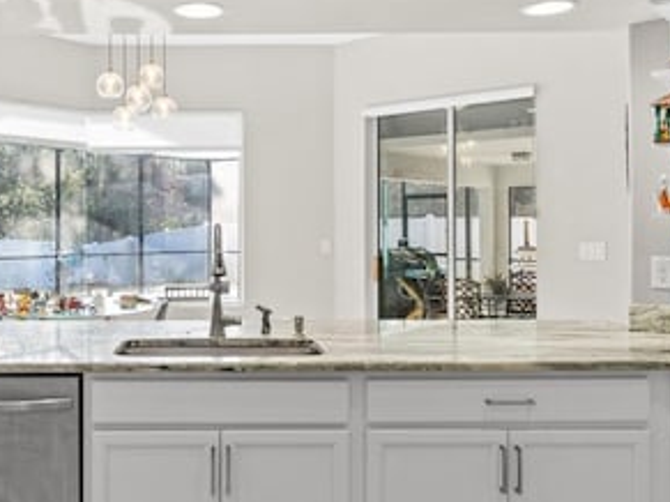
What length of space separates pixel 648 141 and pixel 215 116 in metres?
4.37

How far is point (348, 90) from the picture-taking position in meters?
6.99

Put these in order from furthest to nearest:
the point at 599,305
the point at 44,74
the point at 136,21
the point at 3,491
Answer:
the point at 44,74
the point at 599,305
the point at 136,21
the point at 3,491

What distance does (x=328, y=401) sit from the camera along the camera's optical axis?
99.5 inches

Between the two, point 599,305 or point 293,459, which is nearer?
point 293,459

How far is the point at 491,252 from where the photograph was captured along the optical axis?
6.11m

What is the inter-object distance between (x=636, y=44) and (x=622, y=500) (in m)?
1.88

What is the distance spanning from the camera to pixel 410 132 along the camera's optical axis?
6645 millimetres

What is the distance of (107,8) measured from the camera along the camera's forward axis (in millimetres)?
2877

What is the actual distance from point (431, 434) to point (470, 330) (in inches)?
29.9

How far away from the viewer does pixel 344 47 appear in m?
7.04

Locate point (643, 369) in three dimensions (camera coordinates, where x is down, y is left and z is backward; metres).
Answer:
(0.36, -0.92, -2.65)

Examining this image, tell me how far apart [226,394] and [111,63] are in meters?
5.18

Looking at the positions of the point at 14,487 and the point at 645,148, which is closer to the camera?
the point at 14,487

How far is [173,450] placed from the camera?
2.47 meters

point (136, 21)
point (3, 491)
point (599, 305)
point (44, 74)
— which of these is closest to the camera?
point (3, 491)

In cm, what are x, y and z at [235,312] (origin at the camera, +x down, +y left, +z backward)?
(52, 86, -697)

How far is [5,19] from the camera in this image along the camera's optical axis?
9.72ft

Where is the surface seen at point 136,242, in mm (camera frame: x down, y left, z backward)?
(-75, 1841, -7406)

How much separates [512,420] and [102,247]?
539 centimetres

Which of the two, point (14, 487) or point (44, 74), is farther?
point (44, 74)

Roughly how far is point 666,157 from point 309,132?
13.2 ft

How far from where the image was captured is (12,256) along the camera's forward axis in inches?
264
